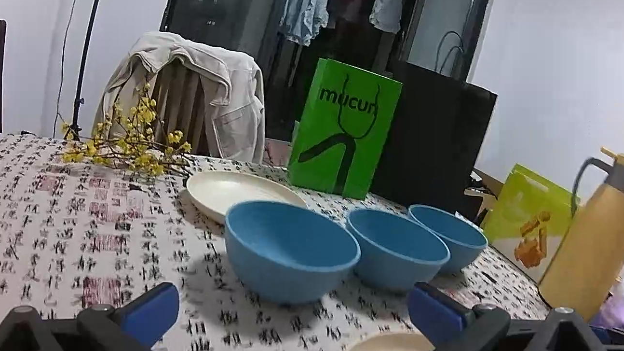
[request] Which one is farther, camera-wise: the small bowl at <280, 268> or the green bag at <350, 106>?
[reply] the green bag
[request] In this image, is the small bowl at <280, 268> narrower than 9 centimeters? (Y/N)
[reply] N
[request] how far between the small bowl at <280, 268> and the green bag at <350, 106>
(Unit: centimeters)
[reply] ~48.5 centimeters
